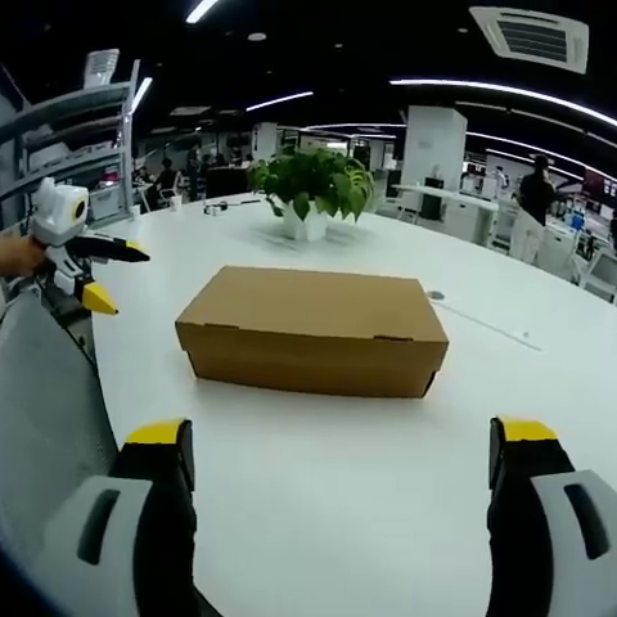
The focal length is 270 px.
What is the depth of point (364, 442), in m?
0.253
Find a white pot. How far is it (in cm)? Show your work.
Position in the image: (309, 230)
Opposite edges: (285, 224), (327, 220)
Size in pixels = sqrt((327 - 285)**2 + (224 - 220)**2) = 42 px
Real size ~ 13.1 cm
Distance from the camera = focal length * real size / size in pixels = 270 * 13.1 / 42 = 84.2 cm
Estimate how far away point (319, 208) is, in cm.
69.2
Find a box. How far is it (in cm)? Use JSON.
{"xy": [323, 333], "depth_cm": 26.3}
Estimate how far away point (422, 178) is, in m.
5.061
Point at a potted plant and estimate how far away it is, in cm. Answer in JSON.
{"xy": [318, 185], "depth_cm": 69.0}
